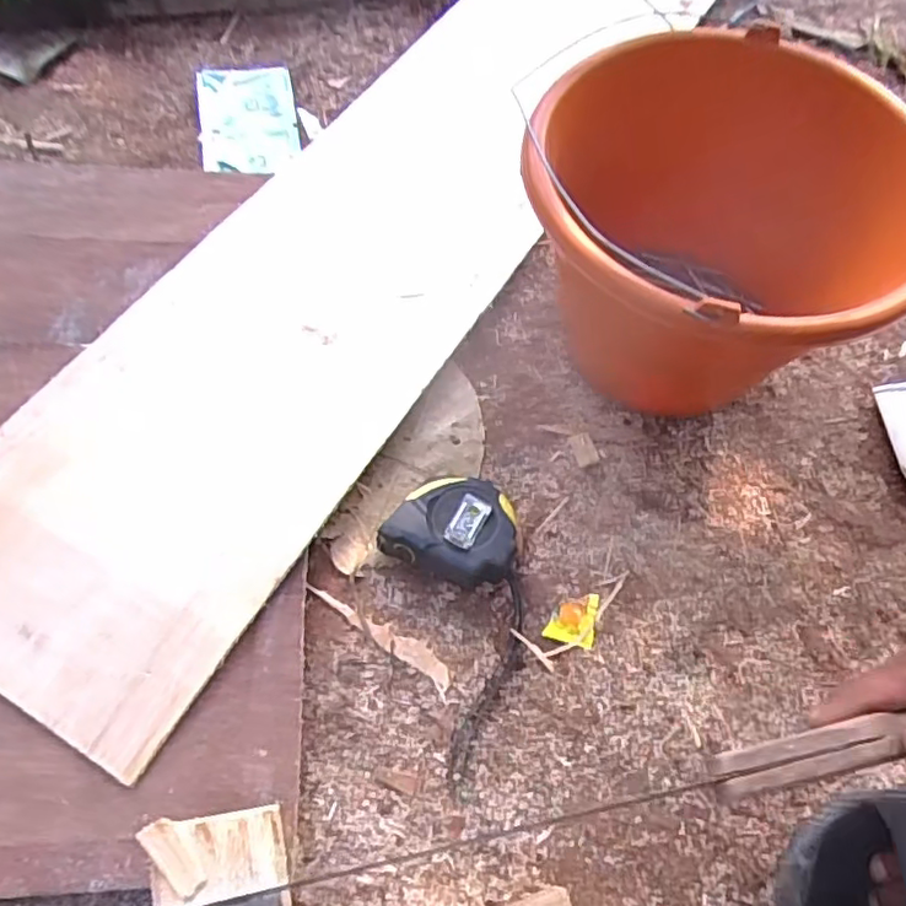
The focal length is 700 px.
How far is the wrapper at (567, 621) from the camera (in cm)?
44.8
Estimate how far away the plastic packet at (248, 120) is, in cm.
62.6
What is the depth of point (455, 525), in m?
0.43
